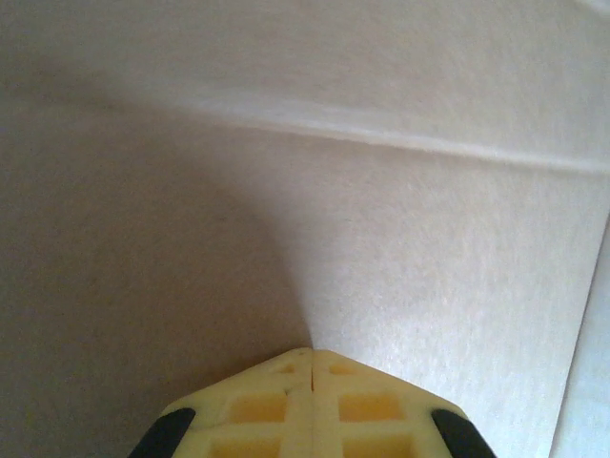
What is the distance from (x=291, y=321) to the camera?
0.302 ft

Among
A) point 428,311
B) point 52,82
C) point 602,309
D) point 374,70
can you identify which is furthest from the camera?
point 602,309

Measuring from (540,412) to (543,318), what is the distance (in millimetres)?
48

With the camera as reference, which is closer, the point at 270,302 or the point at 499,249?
the point at 270,302

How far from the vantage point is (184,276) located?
7.8 cm

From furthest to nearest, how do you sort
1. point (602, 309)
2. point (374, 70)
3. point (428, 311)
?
point (602, 309), point (428, 311), point (374, 70)

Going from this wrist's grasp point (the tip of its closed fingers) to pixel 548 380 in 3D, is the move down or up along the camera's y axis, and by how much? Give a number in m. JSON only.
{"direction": "down", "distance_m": 0.031}

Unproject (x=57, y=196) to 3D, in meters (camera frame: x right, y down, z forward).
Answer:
(-0.042, -0.006, 0.064)

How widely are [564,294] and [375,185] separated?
0.114 m

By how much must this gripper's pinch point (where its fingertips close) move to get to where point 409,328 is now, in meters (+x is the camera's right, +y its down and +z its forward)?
(0.030, -0.005, 0.019)

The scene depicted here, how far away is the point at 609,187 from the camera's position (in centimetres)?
15.3

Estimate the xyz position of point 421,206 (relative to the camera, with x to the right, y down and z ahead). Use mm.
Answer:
(33, -7, 104)

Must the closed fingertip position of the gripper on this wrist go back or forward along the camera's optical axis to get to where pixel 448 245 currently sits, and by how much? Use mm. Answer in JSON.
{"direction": "forward", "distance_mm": 19}

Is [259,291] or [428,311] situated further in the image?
[428,311]

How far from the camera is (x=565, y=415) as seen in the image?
17.5 centimetres

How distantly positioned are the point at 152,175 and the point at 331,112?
40 mm

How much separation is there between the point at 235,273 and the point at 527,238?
0.350 ft

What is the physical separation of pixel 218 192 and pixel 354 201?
3.4 centimetres

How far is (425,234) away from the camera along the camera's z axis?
107 millimetres

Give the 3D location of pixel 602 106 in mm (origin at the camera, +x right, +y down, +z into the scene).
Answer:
(112, -46, 139)

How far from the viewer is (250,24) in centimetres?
7.0

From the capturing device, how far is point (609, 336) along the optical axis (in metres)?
0.181

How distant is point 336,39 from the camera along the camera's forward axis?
3.13 inches

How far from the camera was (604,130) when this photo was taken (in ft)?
0.469

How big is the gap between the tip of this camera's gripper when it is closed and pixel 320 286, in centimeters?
2.1

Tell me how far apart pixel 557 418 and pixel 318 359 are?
0.513ft

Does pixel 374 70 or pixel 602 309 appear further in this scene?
pixel 602 309
